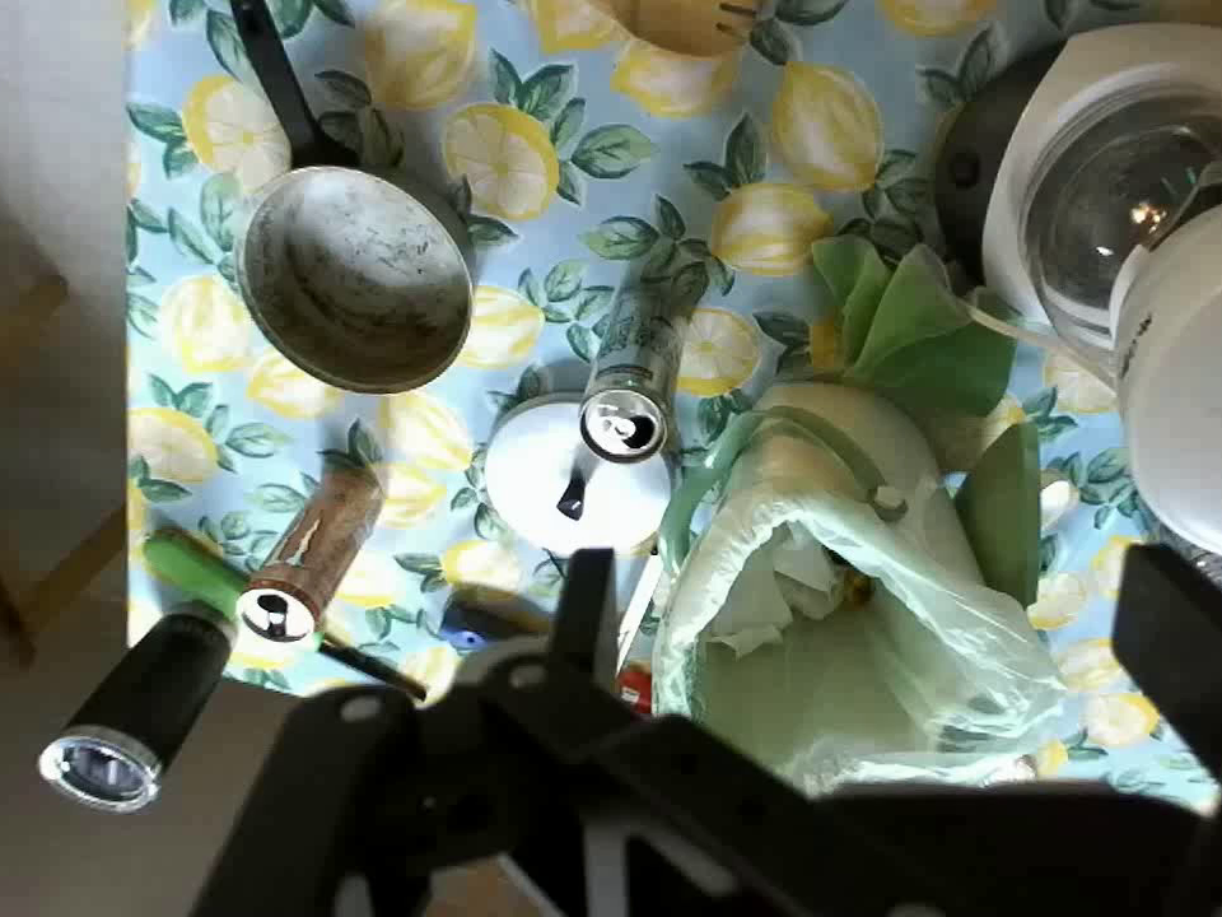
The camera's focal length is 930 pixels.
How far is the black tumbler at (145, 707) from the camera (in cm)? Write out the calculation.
Real size ≈ 8.5 cm
Edge pixels: (107, 675), (184, 740)
Size in the image = sqrt((184 - 107)^2 + (740 - 675)^2) = 101 px
Depth = focal length * real size / size in the image = 930 * 8.5 / 101 = 78.3 cm
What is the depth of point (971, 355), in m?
0.663
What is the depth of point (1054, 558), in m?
0.787
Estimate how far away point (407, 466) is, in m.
0.779
